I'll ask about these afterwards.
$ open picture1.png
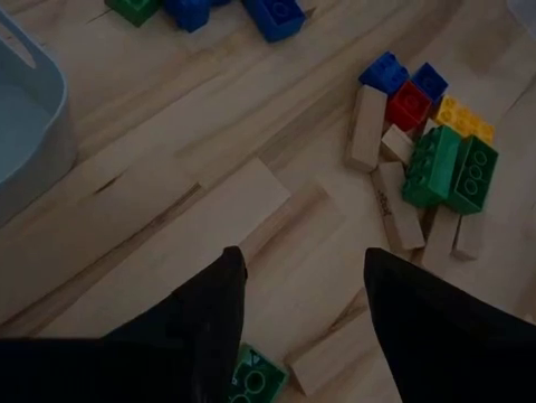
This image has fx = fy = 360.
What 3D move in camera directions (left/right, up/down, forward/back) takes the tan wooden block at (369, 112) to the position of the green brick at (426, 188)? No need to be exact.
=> 35 millimetres to the right, 68 millimetres down and 36 millimetres back
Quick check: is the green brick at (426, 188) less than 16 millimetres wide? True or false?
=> false
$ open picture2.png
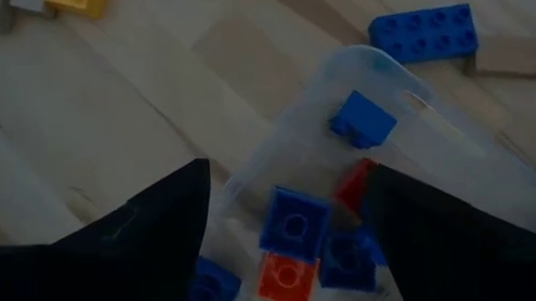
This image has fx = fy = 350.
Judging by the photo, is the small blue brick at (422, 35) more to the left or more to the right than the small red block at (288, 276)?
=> right
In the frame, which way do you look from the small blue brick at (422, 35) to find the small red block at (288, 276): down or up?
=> down
